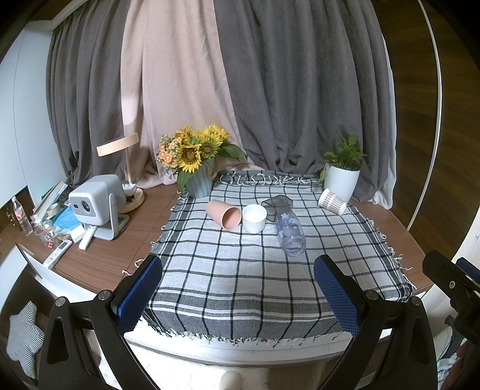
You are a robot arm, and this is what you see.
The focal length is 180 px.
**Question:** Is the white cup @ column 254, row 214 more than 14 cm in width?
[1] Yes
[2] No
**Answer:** 2

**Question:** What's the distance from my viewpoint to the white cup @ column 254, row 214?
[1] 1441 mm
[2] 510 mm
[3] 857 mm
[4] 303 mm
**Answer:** 2

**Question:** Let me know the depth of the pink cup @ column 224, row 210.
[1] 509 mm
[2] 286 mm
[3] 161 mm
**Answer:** 1

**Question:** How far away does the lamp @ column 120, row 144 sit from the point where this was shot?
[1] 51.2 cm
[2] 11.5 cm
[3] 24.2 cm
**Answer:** 1

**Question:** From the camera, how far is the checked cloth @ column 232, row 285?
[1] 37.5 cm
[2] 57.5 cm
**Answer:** 1

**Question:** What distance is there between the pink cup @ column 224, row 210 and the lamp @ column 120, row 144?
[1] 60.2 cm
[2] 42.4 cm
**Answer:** 2

